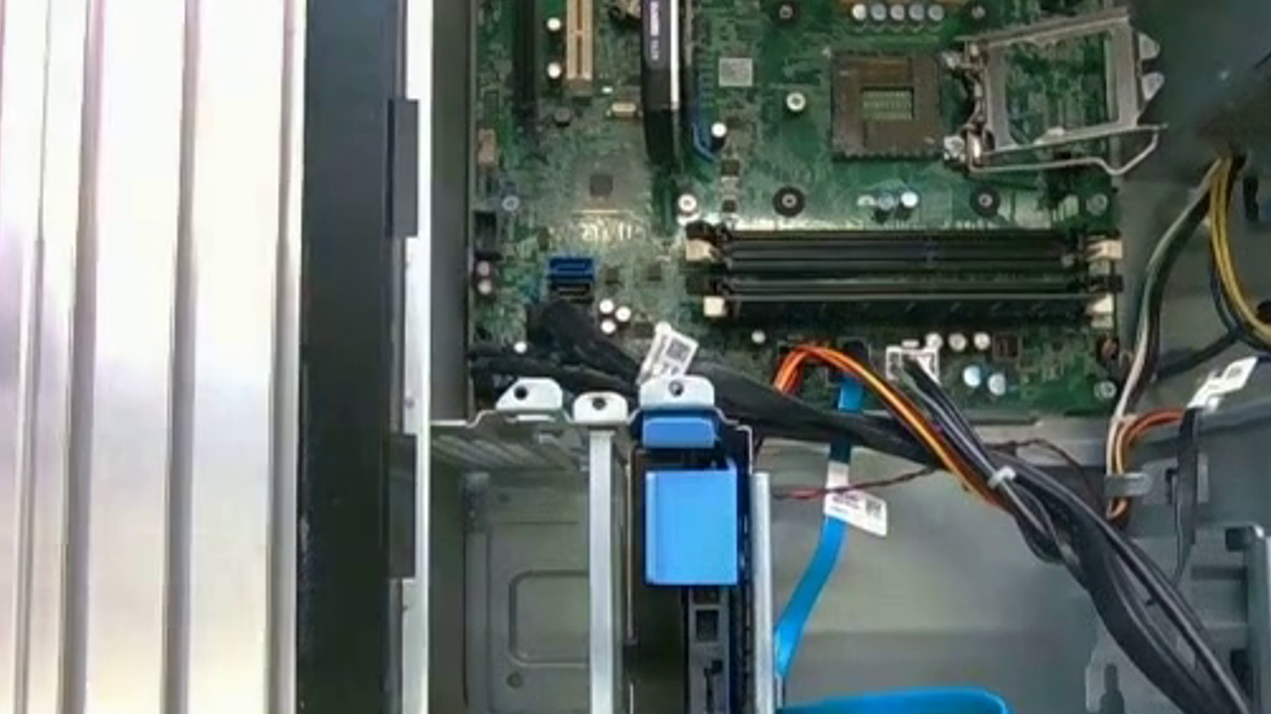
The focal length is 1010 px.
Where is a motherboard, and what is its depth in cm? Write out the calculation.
Location: (806, 97)
Edge pixels: (477, 134), (1153, 134)
Size in pixels = 1153 − 477 = 676 px
Actual size ≈ 24.8 cm
Distance = focal length × actual size ÷ size in pixels = 1010 × 24.8 ÷ 676 = 37.1 cm
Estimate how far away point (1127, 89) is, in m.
0.36
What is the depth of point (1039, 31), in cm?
37.4
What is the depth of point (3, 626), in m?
0.38
